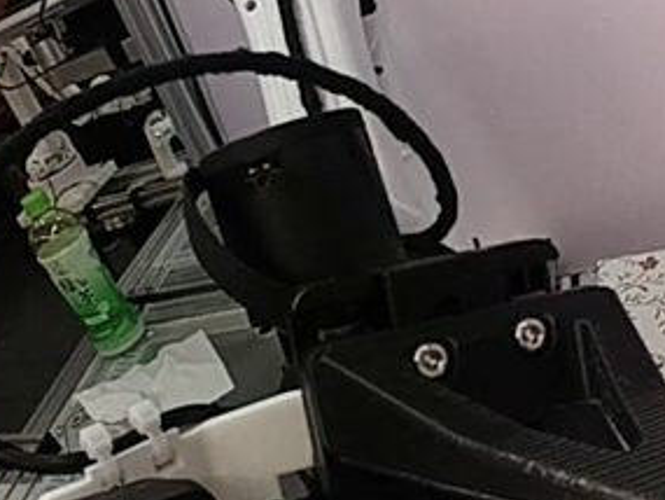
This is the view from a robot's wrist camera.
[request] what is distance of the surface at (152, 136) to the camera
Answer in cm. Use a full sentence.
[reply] The surface at (152, 136) appears at a camera distance of 125 cm.
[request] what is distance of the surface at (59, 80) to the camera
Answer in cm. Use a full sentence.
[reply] The surface at (59, 80) appears at a camera distance of 92 cm.
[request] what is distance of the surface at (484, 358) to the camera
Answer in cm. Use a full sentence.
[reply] The surface at (484, 358) appears at a camera distance of 15 cm.
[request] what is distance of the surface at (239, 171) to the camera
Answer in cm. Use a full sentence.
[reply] The surface at (239, 171) appears at a camera distance of 24 cm.
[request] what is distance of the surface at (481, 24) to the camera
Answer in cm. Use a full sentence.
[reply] The surface at (481, 24) appears at a camera distance of 68 cm.
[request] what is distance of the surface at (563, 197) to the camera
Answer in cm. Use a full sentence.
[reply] The surface at (563, 197) appears at a camera distance of 75 cm.
